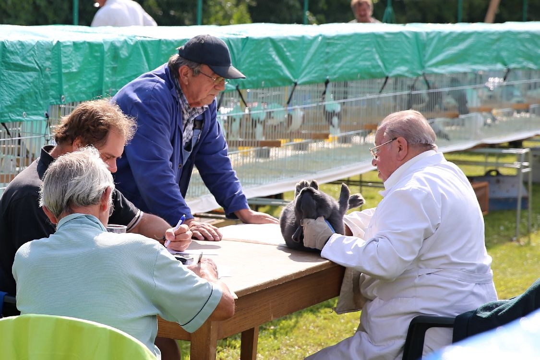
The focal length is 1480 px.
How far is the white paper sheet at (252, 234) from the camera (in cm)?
777.9
